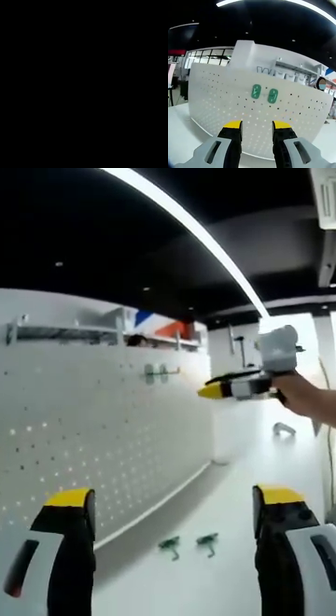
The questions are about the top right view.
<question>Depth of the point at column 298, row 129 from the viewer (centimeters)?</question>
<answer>Roughly 18.3 cm.</answer>
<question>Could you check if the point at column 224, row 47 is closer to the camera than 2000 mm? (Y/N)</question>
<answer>N</answer>
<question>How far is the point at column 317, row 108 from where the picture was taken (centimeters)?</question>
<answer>That's 16.6 cm.</answer>
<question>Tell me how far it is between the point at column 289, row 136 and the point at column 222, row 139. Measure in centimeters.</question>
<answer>About 6.8 cm apart.</answer>
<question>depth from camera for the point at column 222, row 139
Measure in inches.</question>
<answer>I'd say 2.0 in.</answer>
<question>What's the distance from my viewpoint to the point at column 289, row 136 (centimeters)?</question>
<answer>It's 5.7 cm away.</answer>
